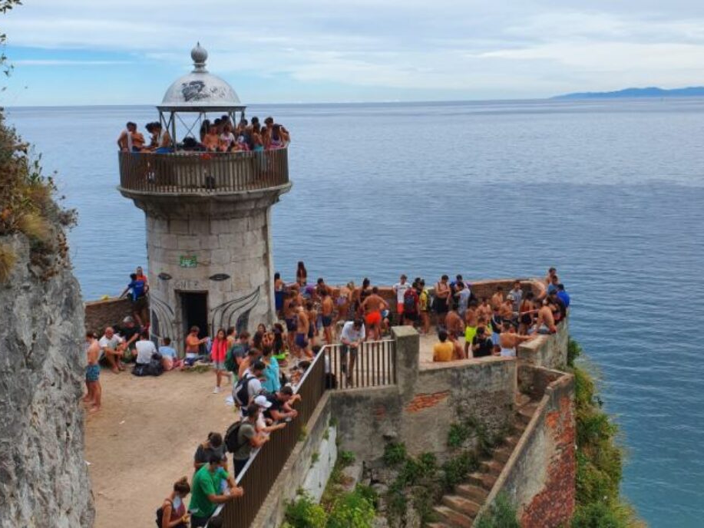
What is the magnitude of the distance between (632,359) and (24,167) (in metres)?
32.6

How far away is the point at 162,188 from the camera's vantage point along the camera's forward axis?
1716cm

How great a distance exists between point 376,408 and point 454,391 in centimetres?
172

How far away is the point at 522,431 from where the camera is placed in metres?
16.7

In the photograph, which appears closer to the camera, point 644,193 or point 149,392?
point 149,392

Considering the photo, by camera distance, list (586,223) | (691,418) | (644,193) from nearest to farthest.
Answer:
1. (691,418)
2. (586,223)
3. (644,193)

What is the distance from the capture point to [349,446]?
15672mm

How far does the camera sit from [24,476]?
698 centimetres

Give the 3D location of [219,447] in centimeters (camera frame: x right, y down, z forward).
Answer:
(-158, 219, 990)

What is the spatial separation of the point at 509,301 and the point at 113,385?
30.5ft

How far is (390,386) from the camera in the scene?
619 inches

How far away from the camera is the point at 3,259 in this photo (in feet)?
21.7

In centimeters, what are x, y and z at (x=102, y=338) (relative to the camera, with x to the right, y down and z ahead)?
(-551, 164, 1824)

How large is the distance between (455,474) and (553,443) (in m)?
2.43

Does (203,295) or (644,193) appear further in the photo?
(644,193)

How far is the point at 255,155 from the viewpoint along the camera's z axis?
17460mm

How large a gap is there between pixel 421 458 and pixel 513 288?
6374mm

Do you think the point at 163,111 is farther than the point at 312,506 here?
Yes

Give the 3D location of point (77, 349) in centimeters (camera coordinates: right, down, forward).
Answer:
(-286, 89, 860)

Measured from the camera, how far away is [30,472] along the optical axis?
7.13m

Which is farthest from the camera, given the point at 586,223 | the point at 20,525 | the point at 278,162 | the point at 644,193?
the point at 644,193

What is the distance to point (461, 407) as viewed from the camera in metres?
16.5

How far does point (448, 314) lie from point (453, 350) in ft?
7.32
